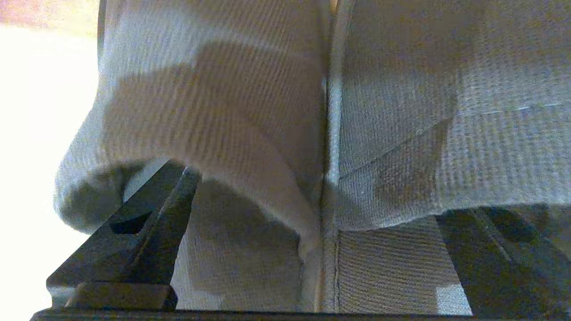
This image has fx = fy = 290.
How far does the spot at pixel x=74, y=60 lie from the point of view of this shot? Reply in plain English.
The distance from the camera to the spot at pixel x=74, y=60 is 152 mm.
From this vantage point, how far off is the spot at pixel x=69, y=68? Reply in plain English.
Along the camera's viewing axis, the spot at pixel x=69, y=68 is 152 mm out.
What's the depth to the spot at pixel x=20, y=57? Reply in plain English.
The distance from the camera to the spot at pixel x=20, y=57 is 152 mm.
